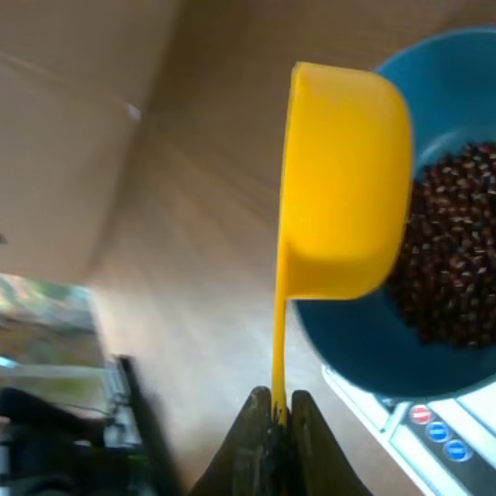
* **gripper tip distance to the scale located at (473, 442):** 7.5 inches
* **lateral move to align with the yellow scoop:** 0.6 inches to the right
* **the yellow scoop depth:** 4.2 inches
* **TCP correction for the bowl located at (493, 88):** 4.0 inches to the right, 2.0 inches up
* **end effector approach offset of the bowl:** 6.3 inches
